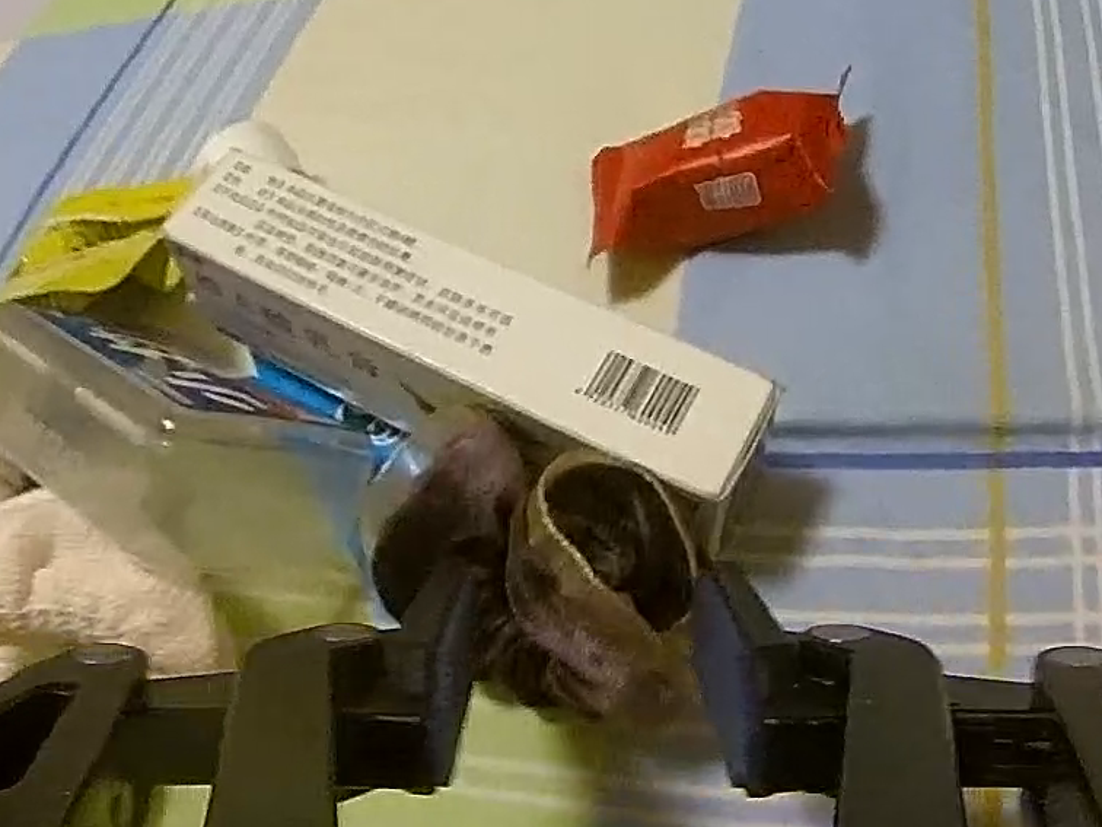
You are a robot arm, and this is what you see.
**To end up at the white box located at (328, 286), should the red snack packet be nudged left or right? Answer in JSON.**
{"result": "left"}

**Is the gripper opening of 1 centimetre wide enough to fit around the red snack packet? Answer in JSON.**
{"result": false}

